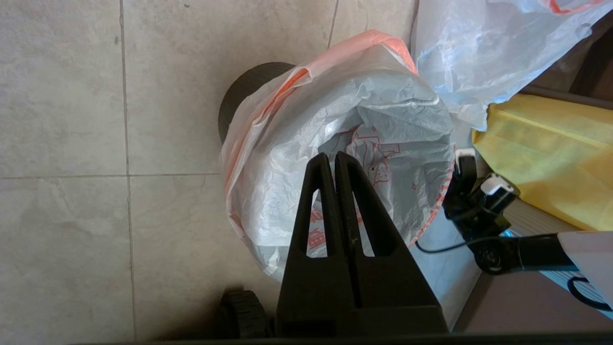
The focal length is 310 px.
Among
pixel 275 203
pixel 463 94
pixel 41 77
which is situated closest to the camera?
pixel 275 203

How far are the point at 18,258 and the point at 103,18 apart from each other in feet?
1.227

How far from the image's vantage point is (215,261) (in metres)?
0.613

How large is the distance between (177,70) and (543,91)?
731 millimetres

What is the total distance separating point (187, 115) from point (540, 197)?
2.428 feet

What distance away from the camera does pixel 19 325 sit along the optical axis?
50.6 cm

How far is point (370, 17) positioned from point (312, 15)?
0.357ft

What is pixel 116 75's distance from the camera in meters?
0.422

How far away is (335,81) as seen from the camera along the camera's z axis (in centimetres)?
25.3

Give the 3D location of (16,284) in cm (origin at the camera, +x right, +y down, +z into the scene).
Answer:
(-45.0, 16.8, 47.9)

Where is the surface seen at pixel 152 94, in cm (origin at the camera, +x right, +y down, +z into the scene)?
(-22.3, -11.9, 44.8)

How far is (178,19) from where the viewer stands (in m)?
0.425

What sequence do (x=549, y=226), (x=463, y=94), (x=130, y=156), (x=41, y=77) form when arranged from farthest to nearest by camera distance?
(x=549, y=226), (x=463, y=94), (x=130, y=156), (x=41, y=77)

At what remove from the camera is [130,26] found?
40.6 centimetres

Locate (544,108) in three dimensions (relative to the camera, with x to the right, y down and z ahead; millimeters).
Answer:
(486, -140, 631)

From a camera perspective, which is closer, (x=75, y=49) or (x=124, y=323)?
(x=75, y=49)

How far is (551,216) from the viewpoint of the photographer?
67.2cm

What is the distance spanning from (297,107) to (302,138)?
1.06 inches

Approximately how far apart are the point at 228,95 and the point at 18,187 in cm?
31.4

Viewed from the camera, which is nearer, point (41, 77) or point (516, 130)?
point (41, 77)

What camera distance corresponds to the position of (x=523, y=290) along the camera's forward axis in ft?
3.477

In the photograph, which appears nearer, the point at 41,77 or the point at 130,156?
the point at 41,77

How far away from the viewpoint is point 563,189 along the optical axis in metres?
0.629
